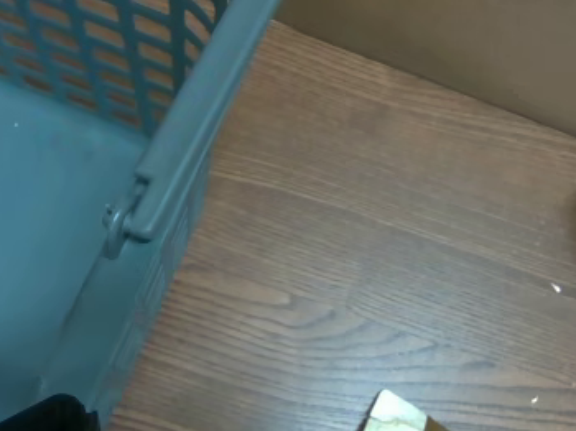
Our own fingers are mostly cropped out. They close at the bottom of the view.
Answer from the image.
From the viewpoint of this photo, the grey basket at <33, 63> is 0.385 m away.
To point right at the grey basket at <33, 63>, the image-frame shift for the gripper is up.
In the left-right direction, the grey basket at <33, 63> is displaced from the claw by 0.229 m left.
